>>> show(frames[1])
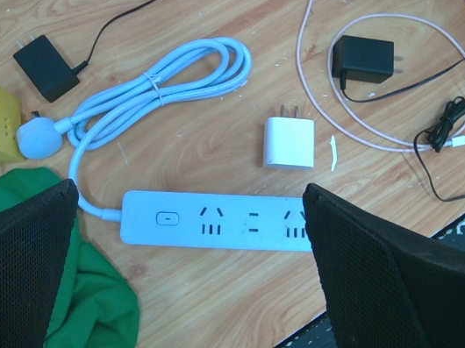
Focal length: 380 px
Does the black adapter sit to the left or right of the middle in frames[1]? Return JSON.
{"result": "left"}
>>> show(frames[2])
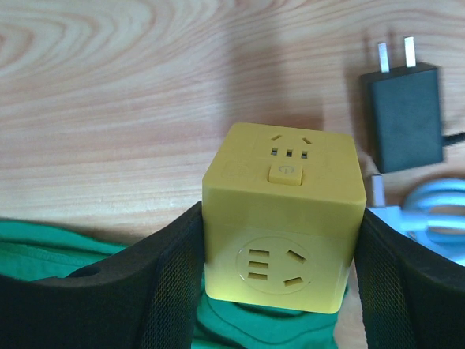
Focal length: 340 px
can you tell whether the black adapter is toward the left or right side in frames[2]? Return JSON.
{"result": "right"}
